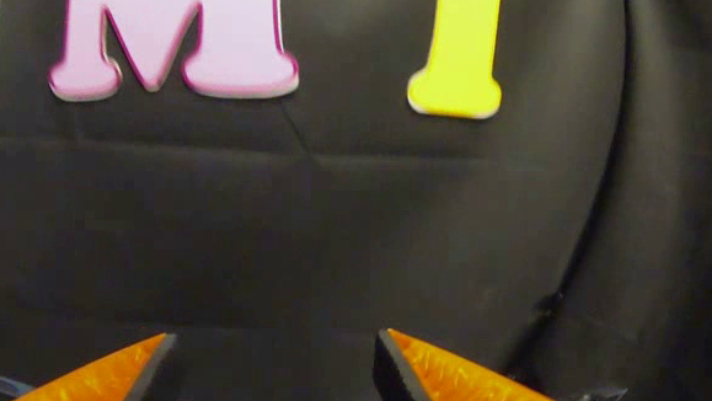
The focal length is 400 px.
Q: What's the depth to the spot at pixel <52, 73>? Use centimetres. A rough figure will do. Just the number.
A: 44
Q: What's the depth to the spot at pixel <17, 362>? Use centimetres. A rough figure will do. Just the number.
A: 56
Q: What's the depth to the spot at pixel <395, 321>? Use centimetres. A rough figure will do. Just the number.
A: 70
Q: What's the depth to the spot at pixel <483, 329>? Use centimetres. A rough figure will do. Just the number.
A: 77
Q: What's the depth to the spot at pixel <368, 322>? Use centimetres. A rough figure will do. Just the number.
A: 69
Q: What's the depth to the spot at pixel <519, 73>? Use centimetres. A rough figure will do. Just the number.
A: 61
